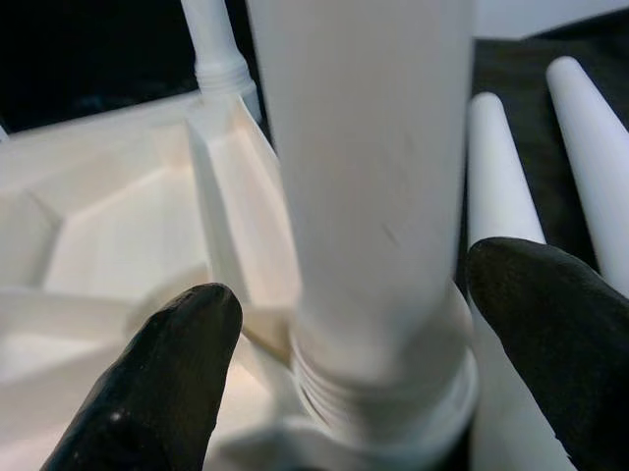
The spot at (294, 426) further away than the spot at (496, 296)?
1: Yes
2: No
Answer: 1: Yes
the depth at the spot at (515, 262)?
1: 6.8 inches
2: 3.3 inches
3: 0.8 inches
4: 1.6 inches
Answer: 2: 3.3 inches
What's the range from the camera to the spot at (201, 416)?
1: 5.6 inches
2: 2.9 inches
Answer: 2: 2.9 inches
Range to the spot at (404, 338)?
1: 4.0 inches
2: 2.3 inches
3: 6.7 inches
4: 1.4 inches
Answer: 1: 4.0 inches
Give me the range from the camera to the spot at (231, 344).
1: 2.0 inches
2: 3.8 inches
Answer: 2: 3.8 inches
